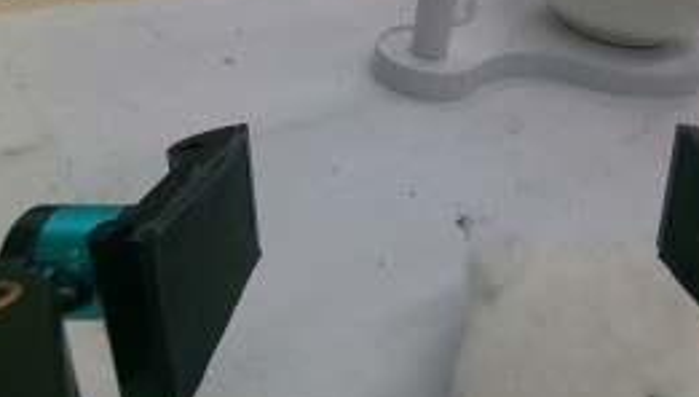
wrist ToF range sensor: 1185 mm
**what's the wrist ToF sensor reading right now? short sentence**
The wrist ToF range sensor reads 1185 mm.

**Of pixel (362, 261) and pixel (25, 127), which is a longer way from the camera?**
pixel (25, 127)

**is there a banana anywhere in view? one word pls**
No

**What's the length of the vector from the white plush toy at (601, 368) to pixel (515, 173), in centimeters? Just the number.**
10.0

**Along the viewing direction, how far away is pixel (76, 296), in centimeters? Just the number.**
7.9

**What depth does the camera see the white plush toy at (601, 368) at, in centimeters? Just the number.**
17.4

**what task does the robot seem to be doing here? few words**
Picking up a fuzzy, light-coloured object

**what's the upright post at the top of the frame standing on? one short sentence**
The post is standing on a white base with a curvy edge.

